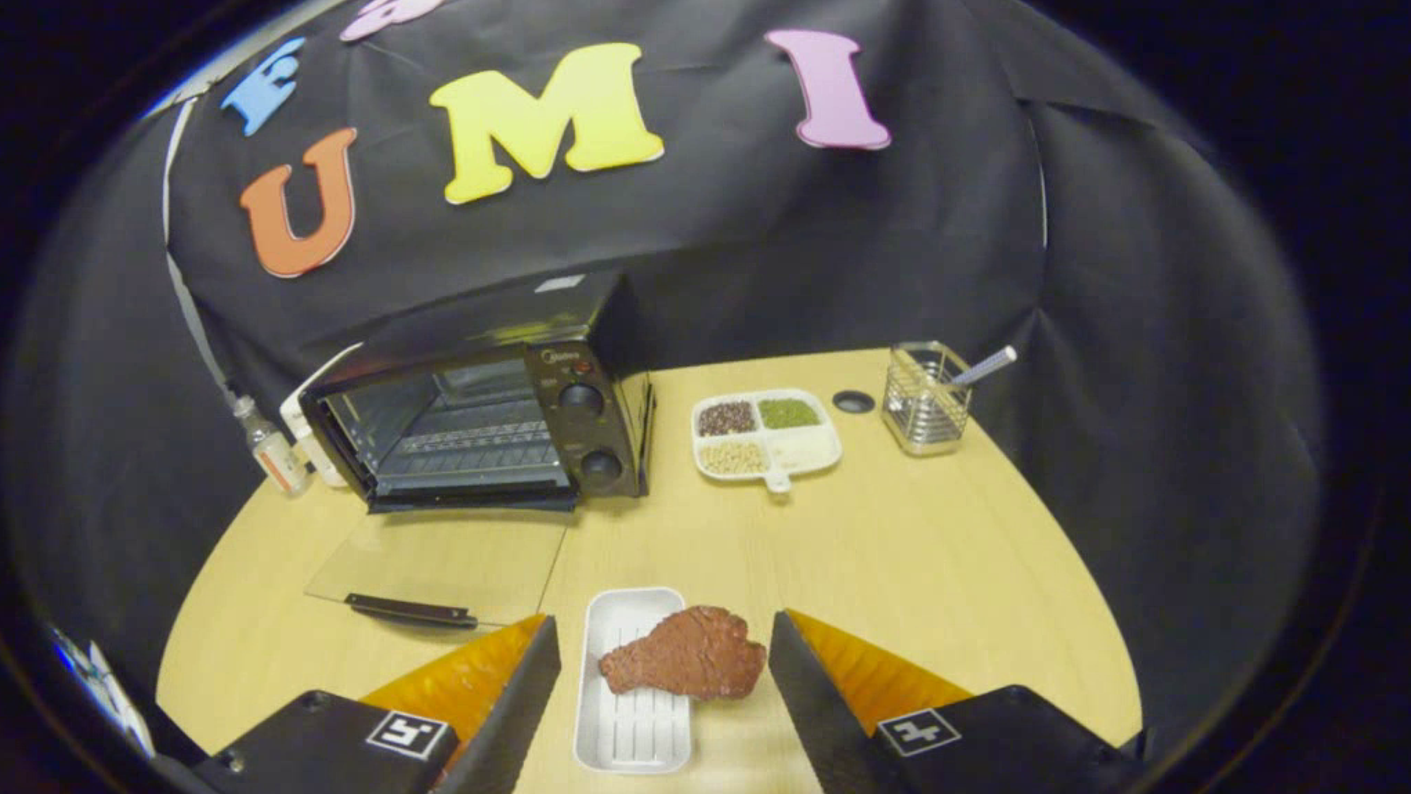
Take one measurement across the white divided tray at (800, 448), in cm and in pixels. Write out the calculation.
True size ≈ 15.7 cm
Opposite edges: (694, 450), (836, 434)
Apparent size = √((836 - 694)² + (450 - 434)²) = 143 px
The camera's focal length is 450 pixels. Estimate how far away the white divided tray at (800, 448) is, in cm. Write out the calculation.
Distance from the camera = focal length × true size / apparent size = 450 × 15.7 / 143 = 49.4 cm
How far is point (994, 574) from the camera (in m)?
0.295
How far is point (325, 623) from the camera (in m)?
0.319
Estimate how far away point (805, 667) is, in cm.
10.9
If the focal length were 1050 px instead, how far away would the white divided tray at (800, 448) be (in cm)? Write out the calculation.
Distance from the camera = focal length × true size / apparent size = 1050 × 15.7 / 143 = 115.3 cm
